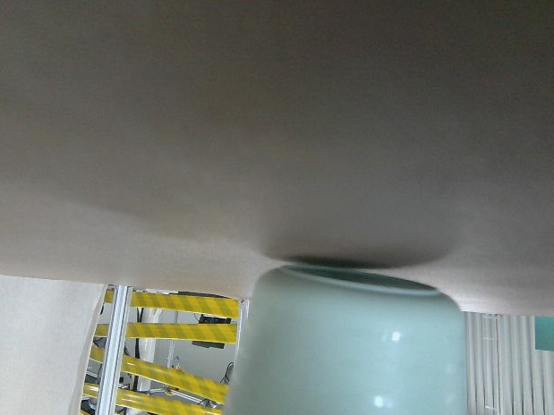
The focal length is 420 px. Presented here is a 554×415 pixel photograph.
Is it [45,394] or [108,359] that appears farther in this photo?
[108,359]

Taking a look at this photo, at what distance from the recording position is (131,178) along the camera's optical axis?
2.36 inches

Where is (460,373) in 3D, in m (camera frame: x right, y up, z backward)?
(0.046, -0.042, -0.105)

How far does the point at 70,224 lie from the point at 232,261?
71 mm

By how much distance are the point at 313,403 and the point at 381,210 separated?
51 millimetres

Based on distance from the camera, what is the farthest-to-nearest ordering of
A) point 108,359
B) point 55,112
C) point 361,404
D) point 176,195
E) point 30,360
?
1. point 108,359
2. point 30,360
3. point 361,404
4. point 176,195
5. point 55,112

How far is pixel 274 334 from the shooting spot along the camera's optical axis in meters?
0.099

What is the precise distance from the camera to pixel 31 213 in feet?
0.292

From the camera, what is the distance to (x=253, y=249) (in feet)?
0.384

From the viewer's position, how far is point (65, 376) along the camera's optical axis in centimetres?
122.0

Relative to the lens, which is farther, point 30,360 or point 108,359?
point 108,359

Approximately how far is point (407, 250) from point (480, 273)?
5.0 centimetres

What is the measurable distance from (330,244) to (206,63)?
2.52 inches

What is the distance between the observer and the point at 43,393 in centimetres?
117.5

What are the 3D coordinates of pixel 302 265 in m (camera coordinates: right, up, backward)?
(0.008, -0.018, -0.127)

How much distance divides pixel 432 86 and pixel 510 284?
14.6cm

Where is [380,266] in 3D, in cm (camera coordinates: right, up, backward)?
(3.1, -1.8, -12.3)

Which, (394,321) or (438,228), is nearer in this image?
(438,228)

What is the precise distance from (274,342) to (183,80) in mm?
76

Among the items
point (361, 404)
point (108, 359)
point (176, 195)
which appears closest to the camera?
point (176, 195)

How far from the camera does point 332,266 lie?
12.7cm

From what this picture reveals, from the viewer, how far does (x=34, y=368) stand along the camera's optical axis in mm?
1163

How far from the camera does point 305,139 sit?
0.043 m
